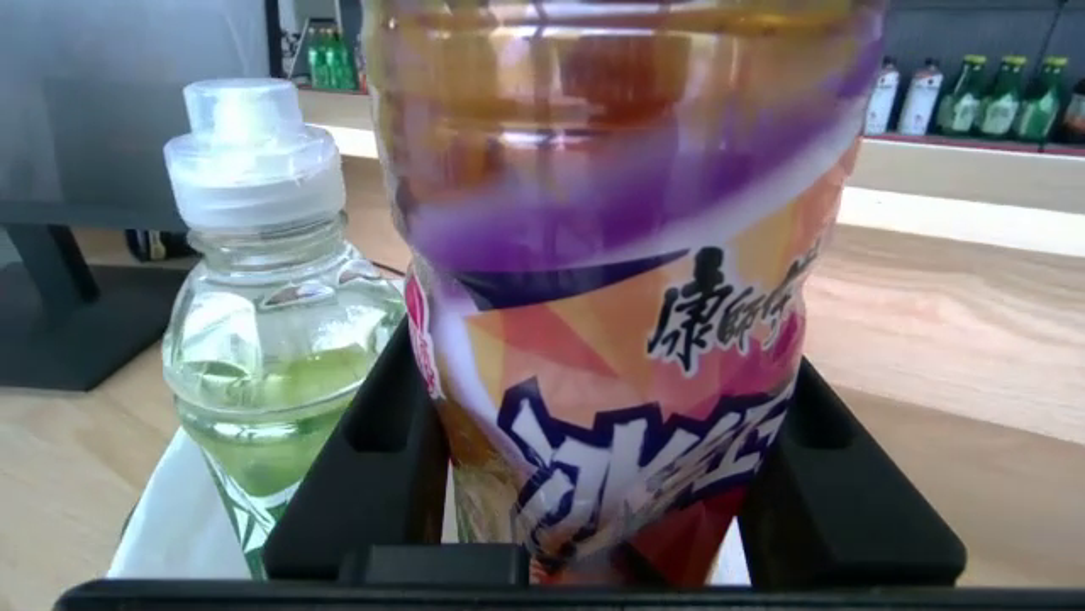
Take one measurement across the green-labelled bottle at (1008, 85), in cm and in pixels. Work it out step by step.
Physical span ≈ 20.9 cm
Edge pixels: (988, 136), (1020, 56)
Apparent span = √((1020 − 988)² + (136 − 56)²) = 86 px
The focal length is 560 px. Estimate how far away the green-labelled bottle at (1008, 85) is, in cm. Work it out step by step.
Distance = focal length × physical span ÷ apparent span = 560 × 20.9 ÷ 86 = 136.1 cm
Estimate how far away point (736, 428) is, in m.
0.074
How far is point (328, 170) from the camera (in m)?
0.135
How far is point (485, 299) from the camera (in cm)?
6.5
